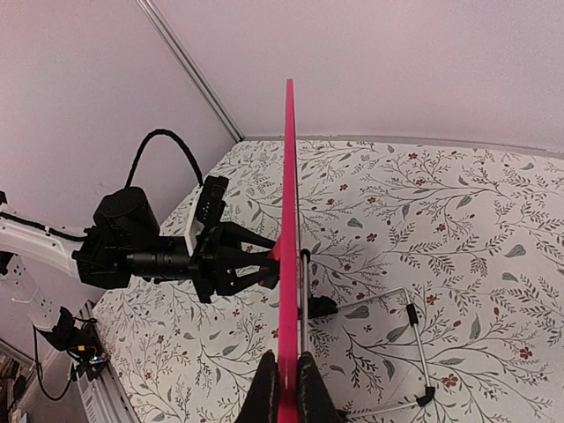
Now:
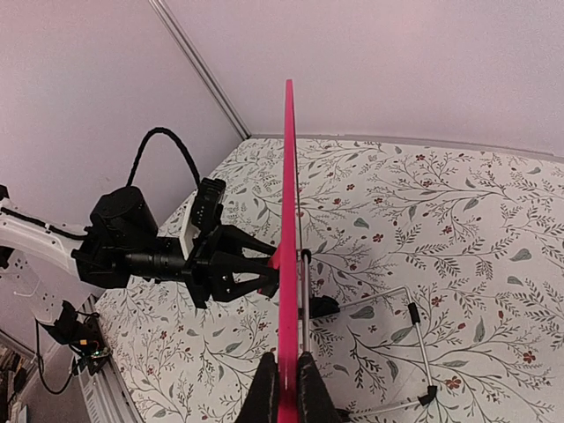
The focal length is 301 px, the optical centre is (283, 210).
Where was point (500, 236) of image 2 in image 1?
[494, 233]
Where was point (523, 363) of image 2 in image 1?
[519, 359]
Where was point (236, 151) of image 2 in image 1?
[230, 153]
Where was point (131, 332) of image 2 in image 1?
[129, 337]
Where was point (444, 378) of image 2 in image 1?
[441, 376]
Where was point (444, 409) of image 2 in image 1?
[441, 407]
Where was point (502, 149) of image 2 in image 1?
[495, 146]
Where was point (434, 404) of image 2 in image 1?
[431, 403]
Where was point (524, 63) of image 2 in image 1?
[515, 59]
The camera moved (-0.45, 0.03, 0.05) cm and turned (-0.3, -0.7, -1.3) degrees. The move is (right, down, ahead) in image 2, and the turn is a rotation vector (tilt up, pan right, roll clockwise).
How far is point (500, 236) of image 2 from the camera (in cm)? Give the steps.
Same point in image 1: (494, 233)
Lens distortion: too large to triangulate
Depth by eye ≈ 33.3 cm
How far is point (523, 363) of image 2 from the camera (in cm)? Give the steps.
Same point in image 1: (519, 359)
Lens distortion: too large to triangulate
Depth by eye ≈ 21.9 cm
